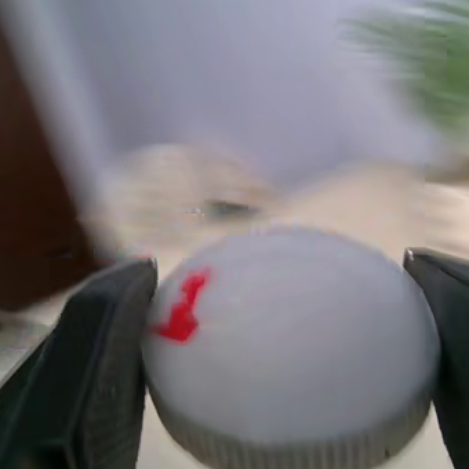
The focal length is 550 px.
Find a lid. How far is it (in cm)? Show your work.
Position in the image: (290, 352)
Endpoints: (147, 328), (435, 386)
Span in pixels = √((435 − 147)² + (386 − 328)²) = 294 px
Real span ≈ 4.5 cm
Distance from the camera = focal length × real span / span in pixels = 550 × 4.5 / 294 = 8.4 cm
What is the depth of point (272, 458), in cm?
7.4
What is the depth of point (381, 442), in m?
0.076
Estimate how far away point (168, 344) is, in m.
0.085
